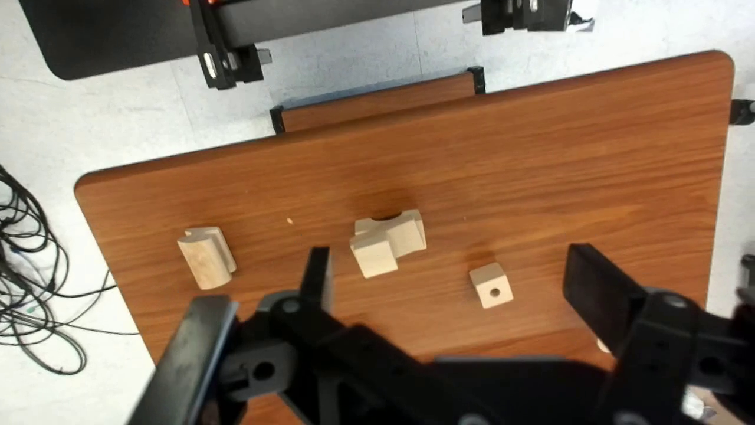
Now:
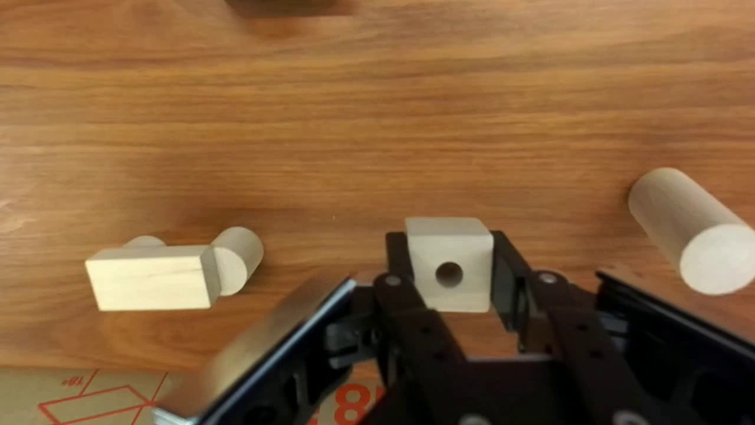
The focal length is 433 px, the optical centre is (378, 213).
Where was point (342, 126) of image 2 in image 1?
[429, 293]
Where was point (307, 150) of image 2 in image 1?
[411, 307]
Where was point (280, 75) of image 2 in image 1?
[395, 277]
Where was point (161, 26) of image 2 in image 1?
[332, 266]
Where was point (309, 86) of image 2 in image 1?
[410, 279]
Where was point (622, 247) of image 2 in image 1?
[578, 322]
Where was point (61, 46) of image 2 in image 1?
[280, 283]
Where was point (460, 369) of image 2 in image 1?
on the gripper
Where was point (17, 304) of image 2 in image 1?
[255, 407]
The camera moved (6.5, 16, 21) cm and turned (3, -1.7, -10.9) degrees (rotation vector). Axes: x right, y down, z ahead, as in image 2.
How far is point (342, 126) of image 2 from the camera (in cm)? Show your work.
Match in image 1: (429, 293)
Lens distortion: small
Corrected for the turn = (429, 293) rotated by (-3, 1.7, 10.9) degrees = (424, 326)
Shift in y = 326 - 126 = 200 px
Pixels from centre = 326 - 213 = 113 px
Depth = (focal length * move down - pixels from centre * move ahead) / shift = (433 * 16 - 113 * 21) / 200 = (6928 - 2373) / 200 = 4555 / 200 = 22.8 cm
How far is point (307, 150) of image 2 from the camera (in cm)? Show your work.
Match in image 1: (411, 307)
Lens distortion: small
Corrected for the turn = (411, 307) rotated by (-3, 1.7, 10.9) degrees = (404, 337)
Shift in y = 337 - 150 = 187 px
Pixels from centre = 337 - 213 = 124 px
Depth = (focal length * move down - pixels from centre * move ahead) / shift = (433 * 16 - 124 * 21) / 187 = (6928 - 2604) / 187 = 4324 / 187 = 23.1 cm
